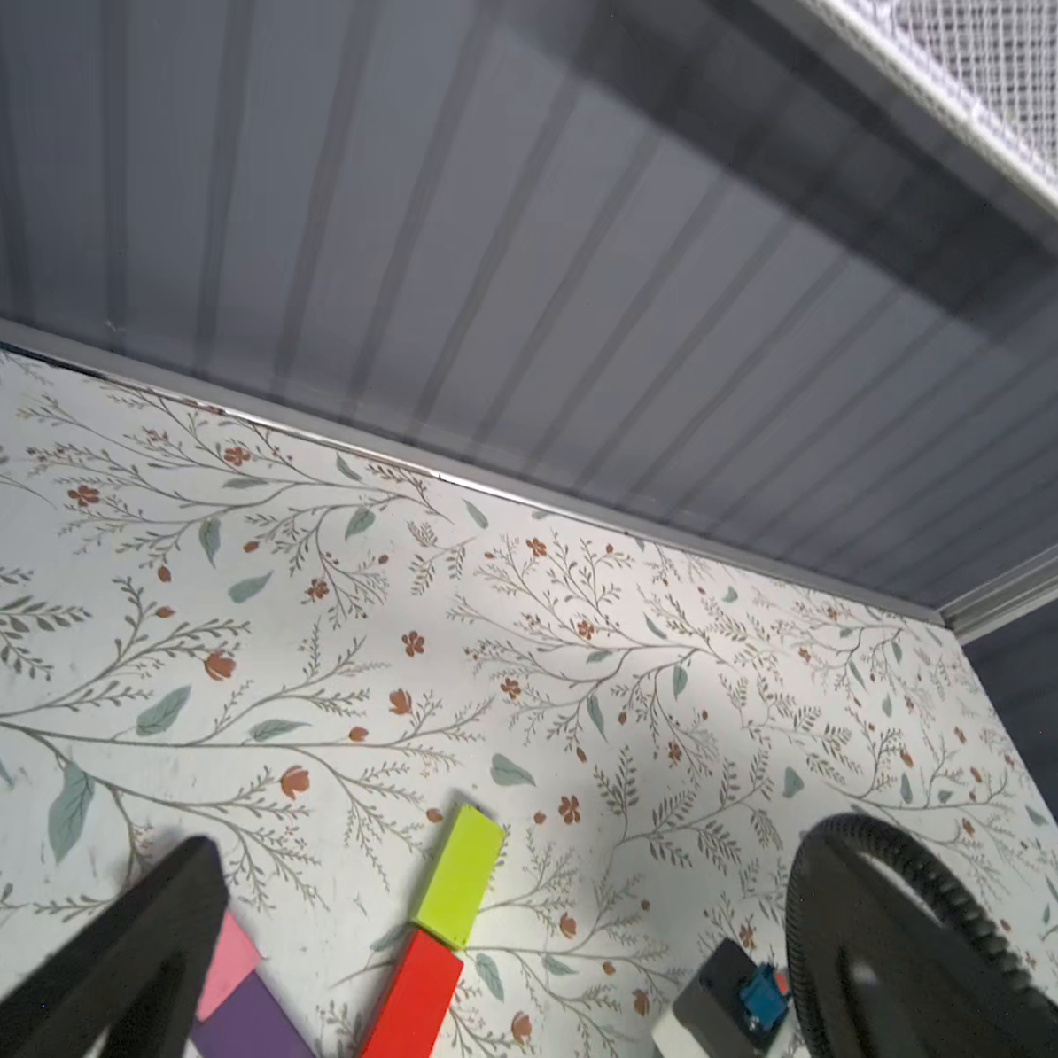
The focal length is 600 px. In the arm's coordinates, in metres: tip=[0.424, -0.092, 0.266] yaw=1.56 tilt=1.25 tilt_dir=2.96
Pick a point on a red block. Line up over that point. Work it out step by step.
Red block: at (428, 975)
Spot straight below the gripper: (257, 1010)
Error right in the image ≈ 0.075 m
Error up in the image ≈ 0.016 m
Image right, in the arm's axes = (cos(yaw), sin(yaw)) = (cos(1.56), sin(1.56)) = (0.011, 1.000)
Image up, in the arm's axes = (-sin(yaw), cos(yaw)) = (-1.000, 0.011)
Move = error right × image right + error up × image up = 0.075 × (0.011, 1.000) + 0.016 × (-1.000, 0.011) = (-0.015, 0.075) m
Target = tip + move = (0.424, -0.092) + (-0.015, 0.075) = (0.409, -0.017) m
Length of the move = √((-0.015)² + 0.075²) = 0.076 m
Lined up before moving (within 0.02 m)? 0.076 ≥ 0.02, so no
